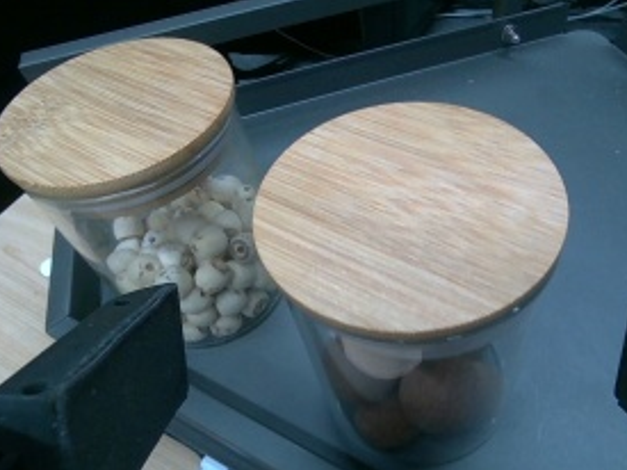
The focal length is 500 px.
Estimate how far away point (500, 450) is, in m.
0.16
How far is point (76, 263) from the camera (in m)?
0.20
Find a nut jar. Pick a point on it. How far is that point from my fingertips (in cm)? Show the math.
Where the fingertips would meet: pixel (396, 300), depth ≈ 11.2 cm
Nut jar: pixel (121, 144), depth ≈ 12.5 cm
Forward = object depth - fingertip depth = 12.5 - 11.2 = 1.3 cm
Right of the fingertips ≈ -6.8 cm
Down from the fingertips ≈ -3.9 cm
Straight-line distance = √(forward² + right² + down²) = √(1.3² + (-6.8)² + (-3.9)²) = 7.9 cm
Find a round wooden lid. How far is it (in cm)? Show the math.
Pixel: (413, 208)
Opposite edges: (254, 221), (566, 221)
Size in pixels = 566 - 254 = 312 px
Real size ≈ 6.5 cm
Distance from the camera = focal length · real size / size in pixels = 500 · 6.5 / 312 = 10.4 cm
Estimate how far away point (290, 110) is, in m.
0.27
